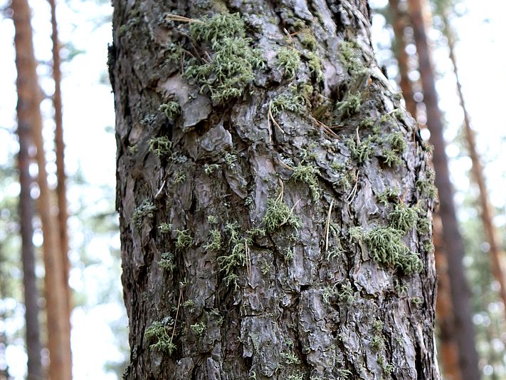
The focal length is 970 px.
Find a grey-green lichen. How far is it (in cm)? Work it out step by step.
Pixel: (223, 56)
Edges: (218, 13), (228, 101)
Size in pixels = √((228 - 218)² + (101 - 13)²) = 89 px
Real size ≈ 7.7 cm
Distance = focal length · real size / size in pixels = 970 · 7.7 / 89 = 83.9 cm
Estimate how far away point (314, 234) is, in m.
0.811
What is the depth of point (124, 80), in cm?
90.3
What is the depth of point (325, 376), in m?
0.780
